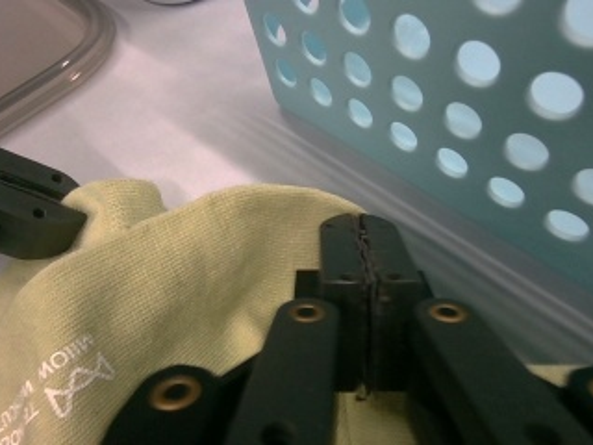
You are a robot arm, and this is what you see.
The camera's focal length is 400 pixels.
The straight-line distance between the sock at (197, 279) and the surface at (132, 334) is 16 mm.
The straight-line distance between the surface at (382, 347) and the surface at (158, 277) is 43 mm.
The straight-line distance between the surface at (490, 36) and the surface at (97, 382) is 90 mm.
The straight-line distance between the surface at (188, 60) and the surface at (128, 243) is 123 mm.
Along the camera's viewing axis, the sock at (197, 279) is 82 mm out.
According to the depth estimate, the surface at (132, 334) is 72 mm from the camera.
